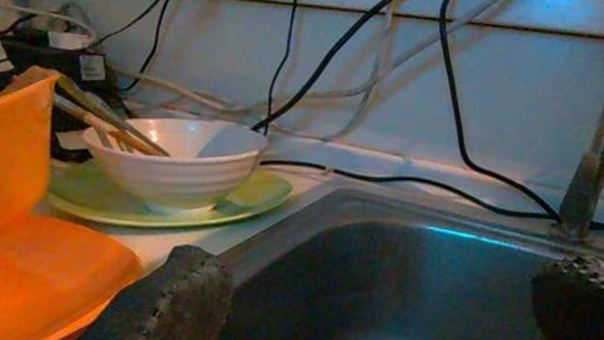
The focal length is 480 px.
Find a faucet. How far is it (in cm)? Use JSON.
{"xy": [583, 193], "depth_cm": 44.7}
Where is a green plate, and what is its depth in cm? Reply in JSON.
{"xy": [82, 191], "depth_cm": 43.9}
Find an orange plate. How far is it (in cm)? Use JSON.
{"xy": [45, 277], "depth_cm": 29.2}
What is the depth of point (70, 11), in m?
0.74
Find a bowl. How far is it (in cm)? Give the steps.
Location: (210, 172)
Edge pixels: (101, 166), (255, 166)
Apparent span = 255 − 101 = 154 px
Physical span ≈ 12.3 cm
Distance = focal length × physical span / apparent span = 480 × 12.3 / 154 = 38.3 cm
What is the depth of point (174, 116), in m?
0.69
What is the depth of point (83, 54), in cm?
66.4
